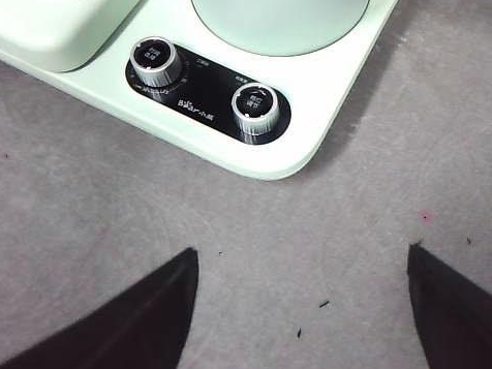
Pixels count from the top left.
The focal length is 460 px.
The gripper, to aim squarely at the pot at [269, 7], must move in the image up.
With respect to the fingers, the pot at [269, 7] is located on the left.
From where the picture was taken, the pot at [269, 7] is about 12.5 inches away.
